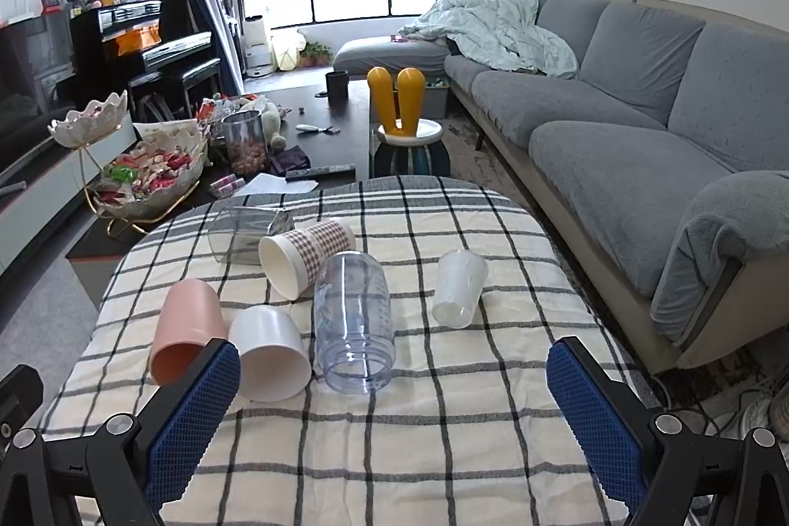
Input: Along the horizontal axis of the image, is the small translucent cup seen at (x=459, y=288) left or right of the pink cup seen at (x=188, y=326)?
Output: right
Input: relative to the small translucent cup seen at (x=459, y=288), is the white cup seen at (x=270, y=351) left or right in the picture?
Output: left
Input: in this photo, which way does the small translucent cup seen at (x=459, y=288) have to slide to end up at the plaid paper cup seen at (x=305, y=249): right or left?
Output: left
Input: Would the small translucent cup seen at (x=459, y=288) be narrow enough to fit between fingers spread 9 centimetres apart? Yes or no?
Output: Yes.
Input: When the white cup seen at (x=270, y=351) is moved to the plaid paper cup seen at (x=305, y=249), is the motion up or down in the image?
Output: up
